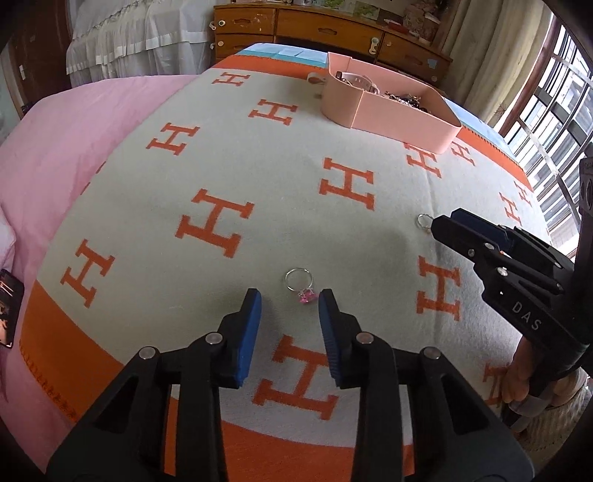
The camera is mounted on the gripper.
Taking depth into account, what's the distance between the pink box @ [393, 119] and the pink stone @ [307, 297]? 20.1 cm
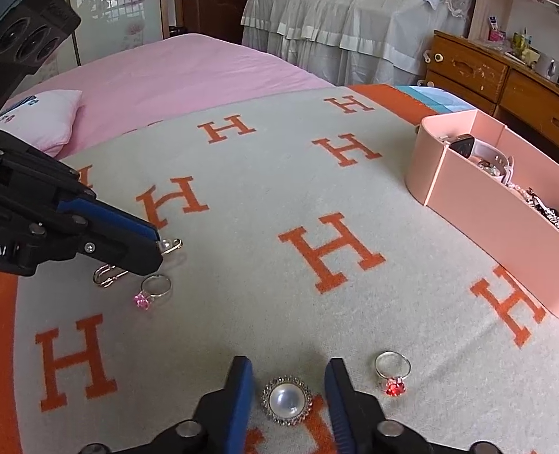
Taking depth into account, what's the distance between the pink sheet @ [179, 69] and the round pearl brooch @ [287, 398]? 111.7 cm
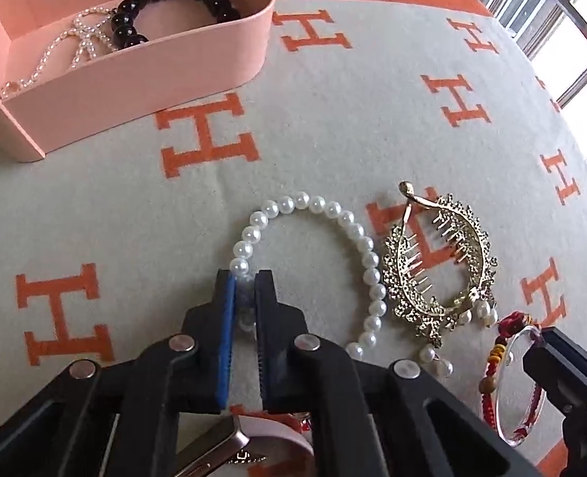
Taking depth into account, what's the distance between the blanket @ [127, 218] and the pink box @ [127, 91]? 6.0 cm
